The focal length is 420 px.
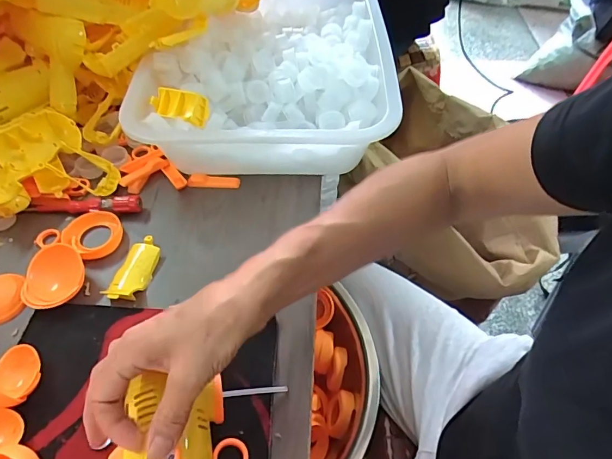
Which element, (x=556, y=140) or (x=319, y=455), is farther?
(x=319, y=455)

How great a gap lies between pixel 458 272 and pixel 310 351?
0.367m

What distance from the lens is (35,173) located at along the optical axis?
0.453 metres

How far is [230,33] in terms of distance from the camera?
51.8 cm

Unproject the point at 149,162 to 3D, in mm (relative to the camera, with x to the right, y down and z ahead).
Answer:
(-185, -79, 492)

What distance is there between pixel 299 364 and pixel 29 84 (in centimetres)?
47.8

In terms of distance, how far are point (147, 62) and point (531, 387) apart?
48.7cm

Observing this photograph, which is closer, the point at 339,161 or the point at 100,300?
the point at 100,300

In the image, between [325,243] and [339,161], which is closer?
[325,243]

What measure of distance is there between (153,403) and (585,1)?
209.8 centimetres

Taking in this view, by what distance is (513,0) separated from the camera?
2.087 metres

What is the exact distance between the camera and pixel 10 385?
33.3 centimetres

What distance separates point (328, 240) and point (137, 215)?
26.4 cm

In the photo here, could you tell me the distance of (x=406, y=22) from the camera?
94.1 cm

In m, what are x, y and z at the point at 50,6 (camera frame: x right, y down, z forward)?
(-0.305, -0.266, 0.485)

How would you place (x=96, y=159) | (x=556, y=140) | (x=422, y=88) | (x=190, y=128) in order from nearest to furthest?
(x=556, y=140), (x=190, y=128), (x=96, y=159), (x=422, y=88)

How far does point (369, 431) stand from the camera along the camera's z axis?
50.2cm

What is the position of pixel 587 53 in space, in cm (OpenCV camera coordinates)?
(106.1, -66.6, 161.9)

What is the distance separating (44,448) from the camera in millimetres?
318

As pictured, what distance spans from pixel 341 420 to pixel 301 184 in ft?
0.984

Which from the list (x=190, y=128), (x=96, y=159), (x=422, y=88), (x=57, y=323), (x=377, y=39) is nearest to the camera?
(x=57, y=323)

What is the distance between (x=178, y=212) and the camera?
46.9cm

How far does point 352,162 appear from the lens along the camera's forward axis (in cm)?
47.8
